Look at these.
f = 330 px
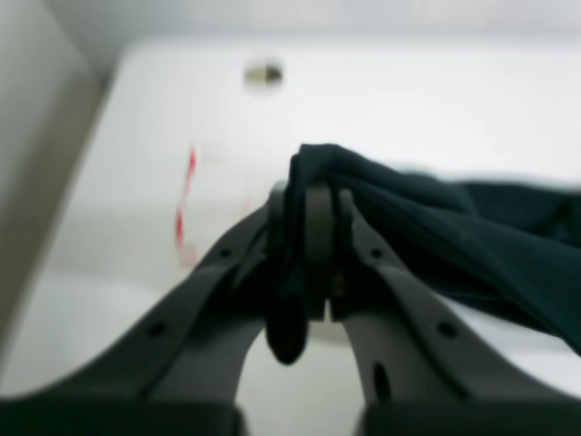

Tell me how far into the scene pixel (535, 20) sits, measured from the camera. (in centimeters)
44.7
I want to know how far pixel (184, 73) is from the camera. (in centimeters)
48.8
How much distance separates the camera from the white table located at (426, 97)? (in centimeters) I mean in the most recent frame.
41.3
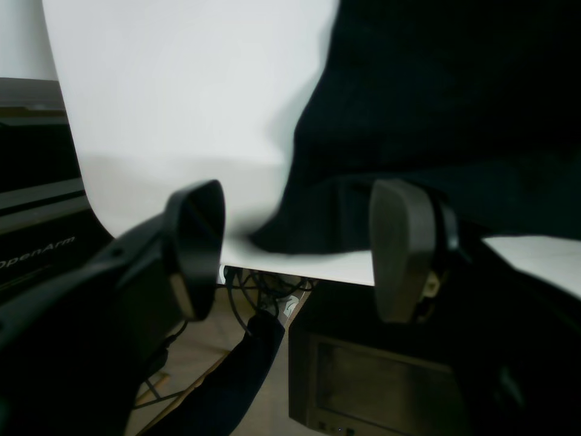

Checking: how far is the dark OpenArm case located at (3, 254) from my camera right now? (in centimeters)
81.8
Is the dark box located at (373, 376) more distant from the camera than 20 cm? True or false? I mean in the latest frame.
true
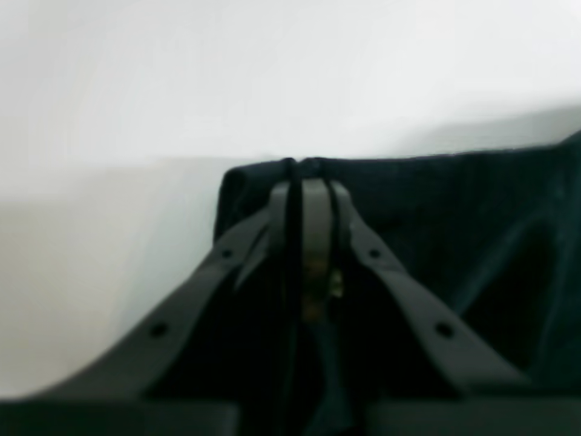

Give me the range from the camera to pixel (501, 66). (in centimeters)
13.5
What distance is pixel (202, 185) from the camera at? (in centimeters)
12.9
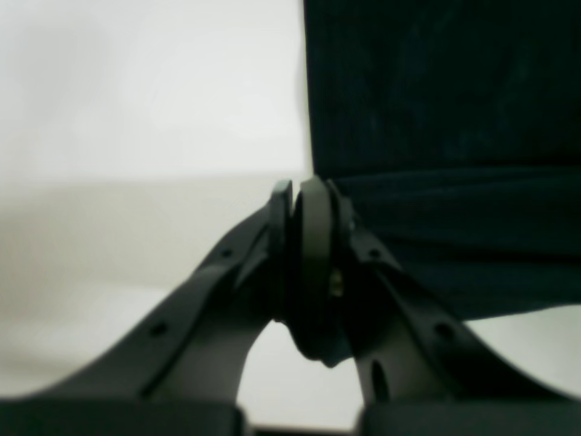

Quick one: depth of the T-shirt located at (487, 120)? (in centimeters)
18.5
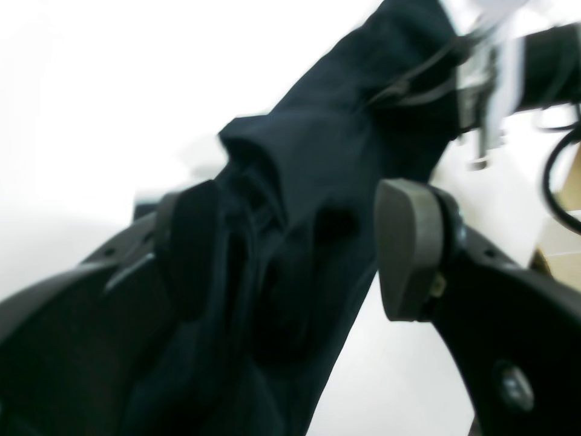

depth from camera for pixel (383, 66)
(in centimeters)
30.1
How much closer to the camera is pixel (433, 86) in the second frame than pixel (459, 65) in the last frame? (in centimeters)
9.6
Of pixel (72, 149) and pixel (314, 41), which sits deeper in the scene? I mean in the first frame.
pixel (72, 149)
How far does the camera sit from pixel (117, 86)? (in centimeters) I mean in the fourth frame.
22.4
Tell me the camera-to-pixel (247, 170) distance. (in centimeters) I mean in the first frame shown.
40.4
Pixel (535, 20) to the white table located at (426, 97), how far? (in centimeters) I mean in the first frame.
21.6
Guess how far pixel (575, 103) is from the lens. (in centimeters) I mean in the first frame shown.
38.3
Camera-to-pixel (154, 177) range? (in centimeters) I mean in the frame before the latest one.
22.2
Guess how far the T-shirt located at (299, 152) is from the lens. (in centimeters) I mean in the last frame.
25.9
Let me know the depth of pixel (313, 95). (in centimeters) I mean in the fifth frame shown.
28.4
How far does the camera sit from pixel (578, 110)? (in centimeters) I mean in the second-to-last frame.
17.7
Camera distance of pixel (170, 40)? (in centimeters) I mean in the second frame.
19.1
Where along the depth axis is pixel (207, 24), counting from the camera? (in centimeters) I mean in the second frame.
18.2
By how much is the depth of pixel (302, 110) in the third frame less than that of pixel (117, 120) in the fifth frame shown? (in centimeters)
12.2
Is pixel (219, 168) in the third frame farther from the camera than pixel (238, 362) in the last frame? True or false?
false
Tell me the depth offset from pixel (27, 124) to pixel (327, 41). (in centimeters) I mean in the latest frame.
6.2
